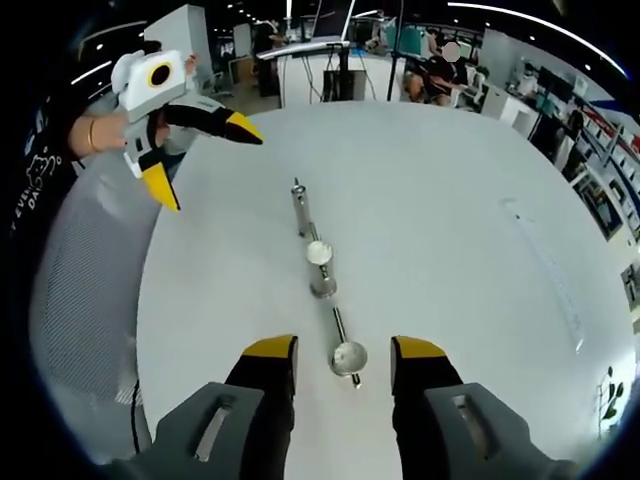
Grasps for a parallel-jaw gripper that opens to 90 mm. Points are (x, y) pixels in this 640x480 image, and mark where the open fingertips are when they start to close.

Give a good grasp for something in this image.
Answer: [[298, 278], [346, 273]]

